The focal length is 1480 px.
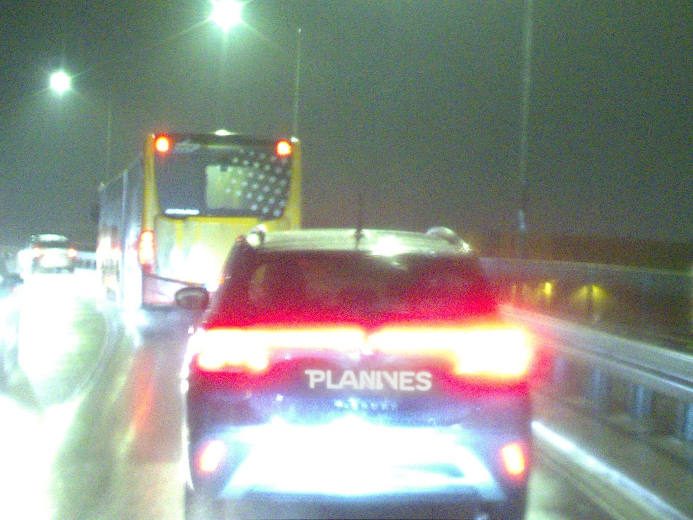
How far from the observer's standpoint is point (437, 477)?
20.5 ft

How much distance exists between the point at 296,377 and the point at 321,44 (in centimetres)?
140

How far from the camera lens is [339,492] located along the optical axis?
20.4 feet

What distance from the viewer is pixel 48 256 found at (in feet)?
186

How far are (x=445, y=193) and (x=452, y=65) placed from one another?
0.57 meters

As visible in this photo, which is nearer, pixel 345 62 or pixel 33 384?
pixel 345 62

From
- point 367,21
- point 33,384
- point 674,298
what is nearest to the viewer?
point 367,21

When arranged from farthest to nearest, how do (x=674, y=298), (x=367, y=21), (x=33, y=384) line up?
(x=674, y=298)
(x=33, y=384)
(x=367, y=21)

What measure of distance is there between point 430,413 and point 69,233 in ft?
170

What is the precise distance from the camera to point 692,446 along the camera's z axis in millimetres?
10173

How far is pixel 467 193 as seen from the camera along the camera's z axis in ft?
21.1

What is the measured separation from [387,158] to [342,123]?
10.7 inches

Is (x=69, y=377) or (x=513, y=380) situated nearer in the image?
(x=513, y=380)

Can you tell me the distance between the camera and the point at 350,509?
6.27 metres

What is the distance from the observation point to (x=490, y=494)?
6378mm

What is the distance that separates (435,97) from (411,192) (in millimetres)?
421

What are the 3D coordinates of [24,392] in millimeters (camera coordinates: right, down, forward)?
(-3164, 1298, 14631)

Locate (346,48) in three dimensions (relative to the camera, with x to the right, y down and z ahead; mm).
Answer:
(-2, -862, 6091)

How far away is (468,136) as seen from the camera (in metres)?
6.38

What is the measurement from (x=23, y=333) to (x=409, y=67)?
9.98 m

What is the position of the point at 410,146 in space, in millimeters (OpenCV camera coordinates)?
(278, -485, 6389)

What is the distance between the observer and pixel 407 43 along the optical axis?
623cm

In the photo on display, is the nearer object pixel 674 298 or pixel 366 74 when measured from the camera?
pixel 366 74
